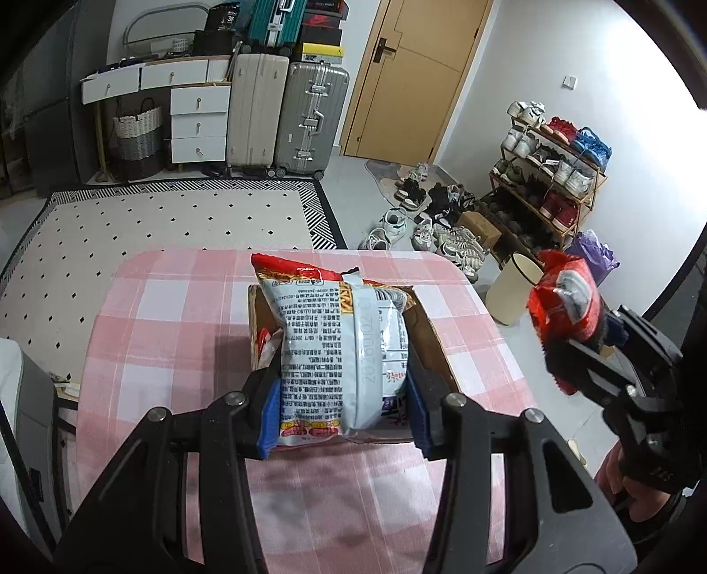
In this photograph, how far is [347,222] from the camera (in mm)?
1560

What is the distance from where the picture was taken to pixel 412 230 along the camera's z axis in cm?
165.5

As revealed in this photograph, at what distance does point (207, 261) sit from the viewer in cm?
45.5

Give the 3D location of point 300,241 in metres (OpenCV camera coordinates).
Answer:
(-0.233, -0.193, 1.345)

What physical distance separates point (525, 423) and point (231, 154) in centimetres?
187.8

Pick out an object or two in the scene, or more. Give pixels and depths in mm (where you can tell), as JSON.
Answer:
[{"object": "large white-and-red snack bag", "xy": [340, 353], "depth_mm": 98}, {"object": "cream bin", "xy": [515, 287], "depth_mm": 1141}, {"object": "shoe rack", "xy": [548, 176], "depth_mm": 1241}, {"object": "pink checked table", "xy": [176, 336], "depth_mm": 342}, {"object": "open cardboard box", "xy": [435, 340]}, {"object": "patterned rug", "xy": [168, 217], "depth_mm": 1224}]

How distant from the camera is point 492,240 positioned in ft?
5.209

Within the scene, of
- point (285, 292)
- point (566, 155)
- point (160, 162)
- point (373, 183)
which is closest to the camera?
point (285, 292)

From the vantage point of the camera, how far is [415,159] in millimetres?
2522

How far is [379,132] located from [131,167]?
202.9 centimetres

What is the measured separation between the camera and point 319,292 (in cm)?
10.6

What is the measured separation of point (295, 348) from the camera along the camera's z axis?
9.6 centimetres

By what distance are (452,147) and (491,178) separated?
2.781ft

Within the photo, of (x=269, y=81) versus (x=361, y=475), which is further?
(x=269, y=81)

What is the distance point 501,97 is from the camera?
67.19 inches

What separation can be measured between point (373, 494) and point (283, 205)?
59.13 inches

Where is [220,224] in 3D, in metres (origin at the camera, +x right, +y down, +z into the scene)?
(-0.648, -0.290, 1.288)

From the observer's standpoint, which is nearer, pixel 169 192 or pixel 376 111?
pixel 169 192
